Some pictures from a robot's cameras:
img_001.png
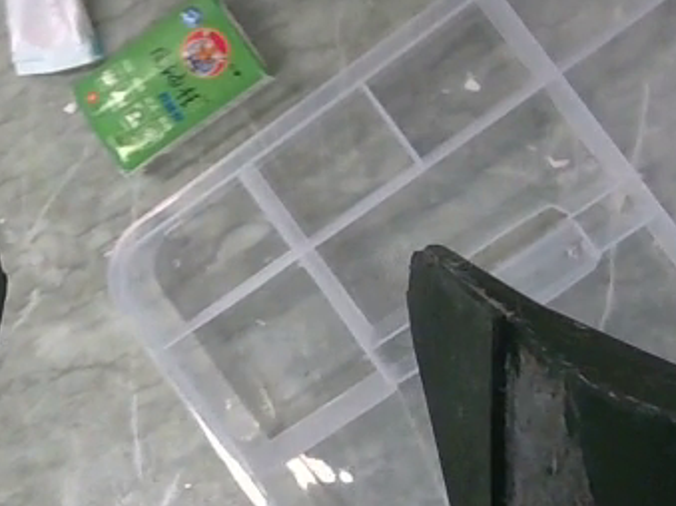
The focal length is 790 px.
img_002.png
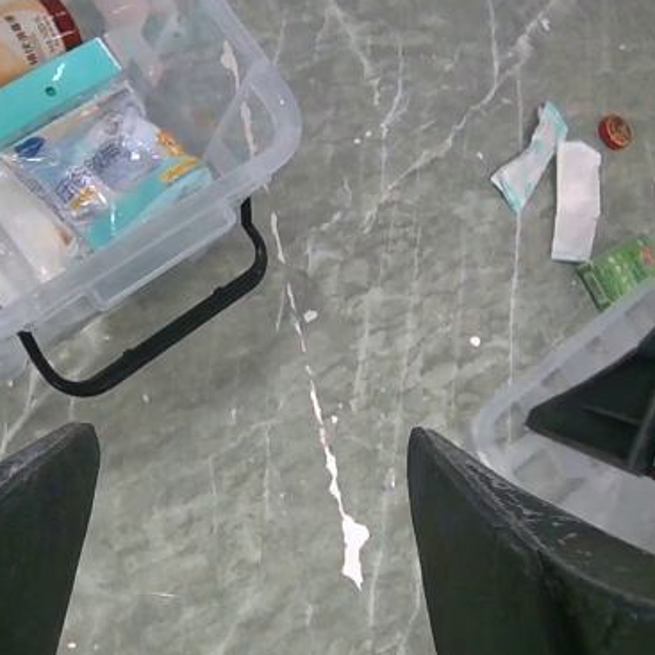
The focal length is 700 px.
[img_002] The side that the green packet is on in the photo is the right.
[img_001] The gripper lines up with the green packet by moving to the left.
